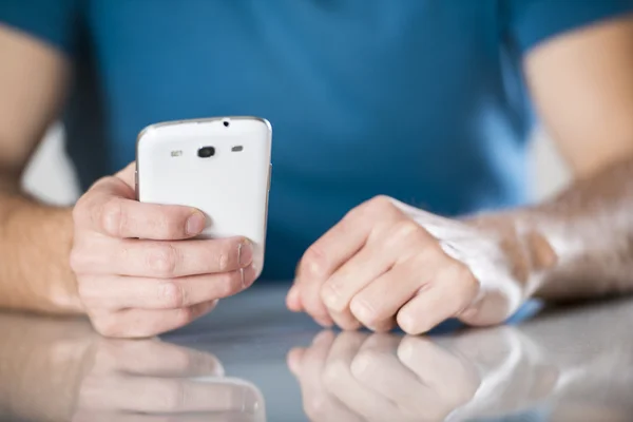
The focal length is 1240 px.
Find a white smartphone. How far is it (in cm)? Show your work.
Position in the image: (210, 174)
Endpoints: (140, 132), (267, 208)
Span in the image = sqrt((267 - 140)^2 + (208 - 132)^2) = 148 px
Actual span ≈ 8.0 cm
Depth = focal length * actual span / span in the image = 1240 * 8.0 / 148 = 67.0 cm
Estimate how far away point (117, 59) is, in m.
0.986
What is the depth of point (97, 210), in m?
0.675
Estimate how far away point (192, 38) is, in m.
0.974
